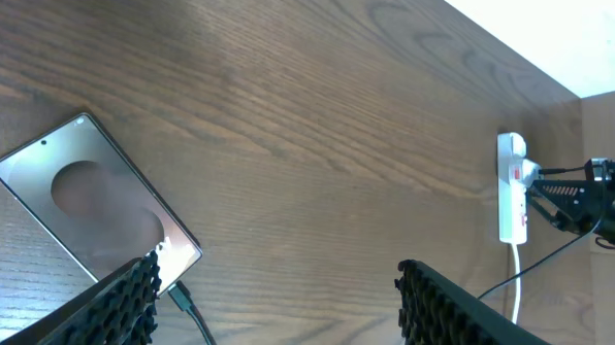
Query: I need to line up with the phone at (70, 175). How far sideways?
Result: From here, 17.4 centimeters left.
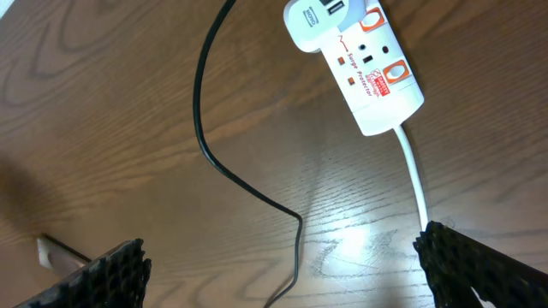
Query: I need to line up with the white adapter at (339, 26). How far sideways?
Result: From here, 5.7 centimeters right.
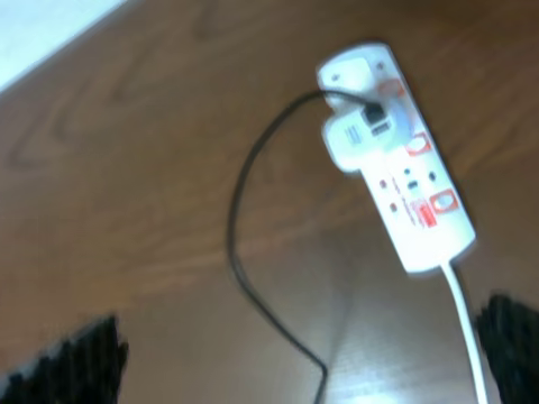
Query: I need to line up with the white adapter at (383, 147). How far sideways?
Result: From here, 7.6 centimeters right.
